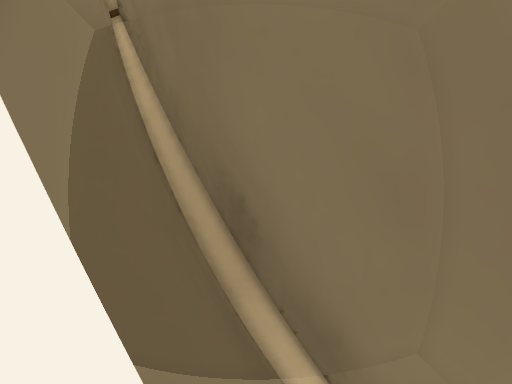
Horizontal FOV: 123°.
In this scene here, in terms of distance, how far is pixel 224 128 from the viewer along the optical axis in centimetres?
36.9

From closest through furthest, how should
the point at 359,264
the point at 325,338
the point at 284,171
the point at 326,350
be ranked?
the point at 359,264
the point at 284,171
the point at 325,338
the point at 326,350

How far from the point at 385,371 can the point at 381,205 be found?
25.8 cm

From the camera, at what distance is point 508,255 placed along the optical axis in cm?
6.6

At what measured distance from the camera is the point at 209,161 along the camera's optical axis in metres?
0.597

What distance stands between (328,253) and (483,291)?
0.168 metres

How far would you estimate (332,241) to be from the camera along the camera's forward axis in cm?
22.5

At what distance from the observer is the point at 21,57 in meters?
0.011

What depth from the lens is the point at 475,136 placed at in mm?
69

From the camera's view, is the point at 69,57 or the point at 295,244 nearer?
the point at 69,57

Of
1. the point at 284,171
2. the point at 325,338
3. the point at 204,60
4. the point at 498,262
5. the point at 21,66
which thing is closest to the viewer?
the point at 21,66

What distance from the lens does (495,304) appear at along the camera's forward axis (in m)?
0.075

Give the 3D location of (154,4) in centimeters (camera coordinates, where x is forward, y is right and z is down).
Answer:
(42.1, -24.9, -45.9)

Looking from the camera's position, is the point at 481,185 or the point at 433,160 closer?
the point at 481,185

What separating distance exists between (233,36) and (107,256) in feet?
0.822

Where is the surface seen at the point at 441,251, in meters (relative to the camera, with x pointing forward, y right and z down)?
(0.108, 0.110, 0.035)

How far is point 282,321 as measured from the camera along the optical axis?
703mm

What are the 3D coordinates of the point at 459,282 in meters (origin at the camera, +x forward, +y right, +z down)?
(0.099, 0.122, 0.054)

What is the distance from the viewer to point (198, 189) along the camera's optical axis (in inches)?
36.26

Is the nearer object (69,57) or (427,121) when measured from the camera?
(69,57)

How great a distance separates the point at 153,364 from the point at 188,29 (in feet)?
1.344

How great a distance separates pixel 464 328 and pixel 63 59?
219mm

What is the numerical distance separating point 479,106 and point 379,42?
0.057m
